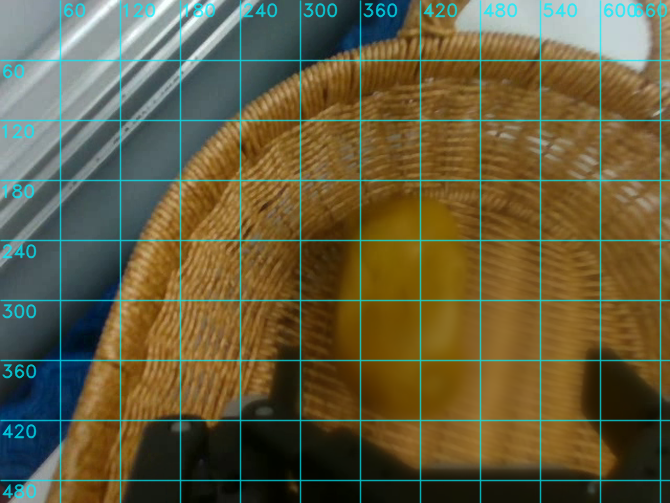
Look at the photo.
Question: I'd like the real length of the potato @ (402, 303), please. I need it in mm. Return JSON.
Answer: {"answer_mm": 89}

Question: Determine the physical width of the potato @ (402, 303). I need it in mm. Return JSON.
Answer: {"answer_mm": 49}

